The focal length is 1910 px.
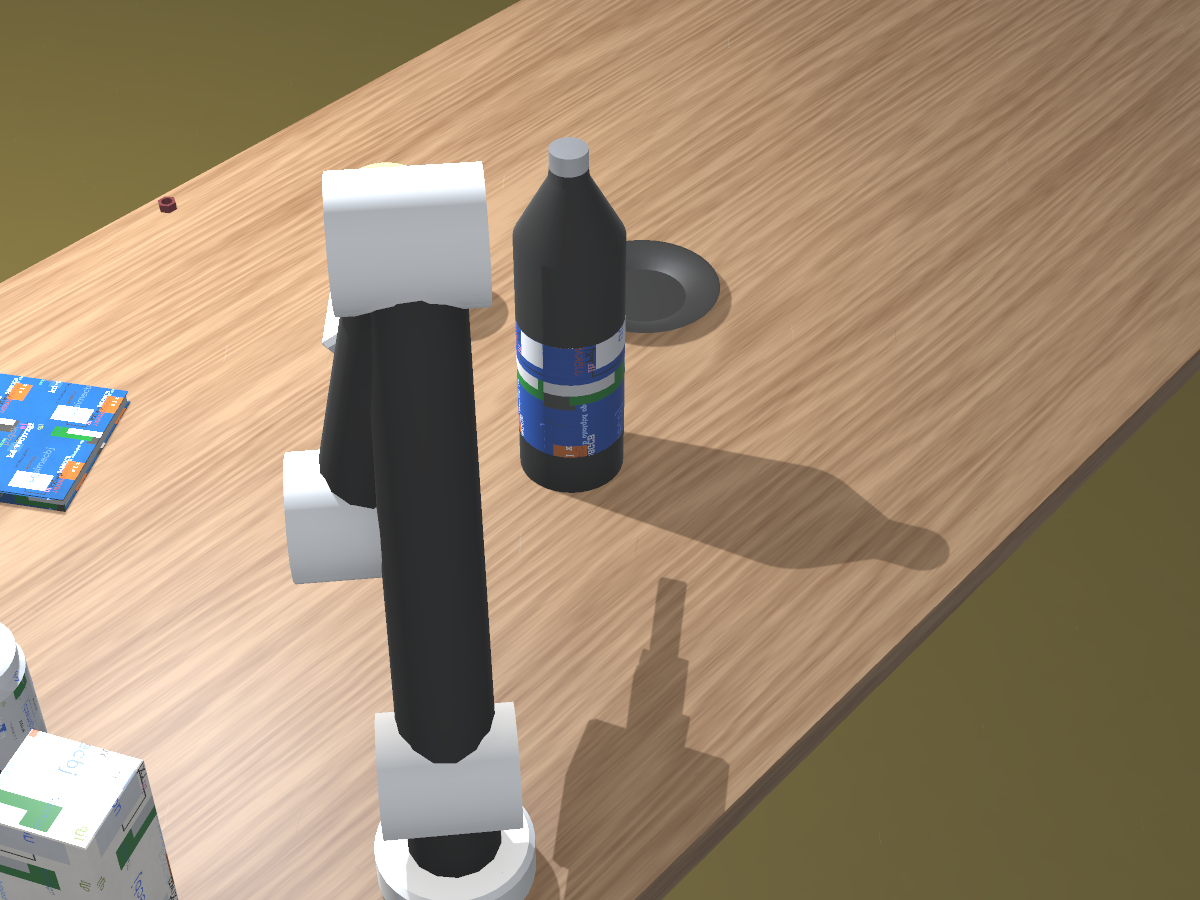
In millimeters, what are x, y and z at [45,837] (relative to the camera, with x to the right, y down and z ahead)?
(-319, 223, 1099)

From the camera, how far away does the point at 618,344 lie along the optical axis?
1.516 m

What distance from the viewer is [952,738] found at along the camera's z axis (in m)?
2.413

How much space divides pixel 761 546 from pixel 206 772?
0.475 metres

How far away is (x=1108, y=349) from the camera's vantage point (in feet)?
5.698

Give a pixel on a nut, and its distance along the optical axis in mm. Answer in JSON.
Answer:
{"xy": [167, 204], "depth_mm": 1888}

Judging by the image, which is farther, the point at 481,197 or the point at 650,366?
the point at 650,366

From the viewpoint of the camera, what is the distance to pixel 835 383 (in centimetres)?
170.0

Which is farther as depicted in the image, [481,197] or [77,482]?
[77,482]

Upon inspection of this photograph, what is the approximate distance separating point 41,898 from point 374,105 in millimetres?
1100

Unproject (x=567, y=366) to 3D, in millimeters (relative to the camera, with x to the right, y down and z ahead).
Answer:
(-26, -66, 1503)

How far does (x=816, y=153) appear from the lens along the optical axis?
6.474 feet

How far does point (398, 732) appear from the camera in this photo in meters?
1.214

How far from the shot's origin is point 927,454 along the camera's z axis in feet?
5.351

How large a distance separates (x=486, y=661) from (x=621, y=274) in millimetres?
396

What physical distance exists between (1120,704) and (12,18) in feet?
8.269

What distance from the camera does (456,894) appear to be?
1259 mm

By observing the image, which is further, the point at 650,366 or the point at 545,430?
the point at 650,366
